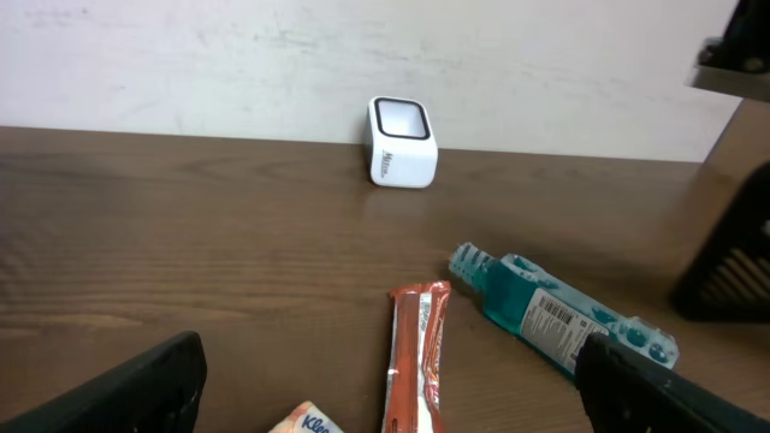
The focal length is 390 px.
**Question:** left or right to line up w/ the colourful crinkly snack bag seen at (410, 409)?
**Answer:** right

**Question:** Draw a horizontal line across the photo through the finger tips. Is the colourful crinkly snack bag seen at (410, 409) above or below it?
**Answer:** below

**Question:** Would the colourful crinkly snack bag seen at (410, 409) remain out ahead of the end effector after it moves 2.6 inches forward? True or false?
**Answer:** true

